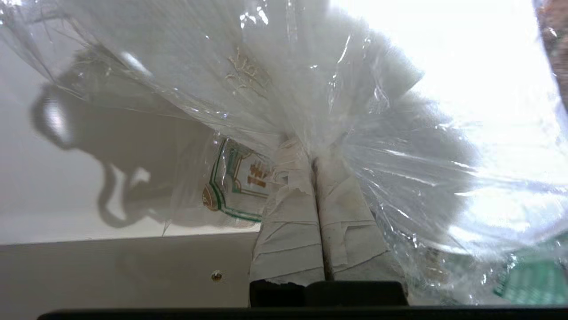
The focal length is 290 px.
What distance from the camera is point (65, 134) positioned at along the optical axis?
0.550ft

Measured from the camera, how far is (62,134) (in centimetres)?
16.6

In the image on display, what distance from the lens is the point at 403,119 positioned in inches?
5.67

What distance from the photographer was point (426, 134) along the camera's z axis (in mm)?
146

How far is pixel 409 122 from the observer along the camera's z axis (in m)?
0.14

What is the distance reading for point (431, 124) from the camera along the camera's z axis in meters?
0.15

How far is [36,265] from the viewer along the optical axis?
0.20 metres

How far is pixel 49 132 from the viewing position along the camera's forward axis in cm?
16.6

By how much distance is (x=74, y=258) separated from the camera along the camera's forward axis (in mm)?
203
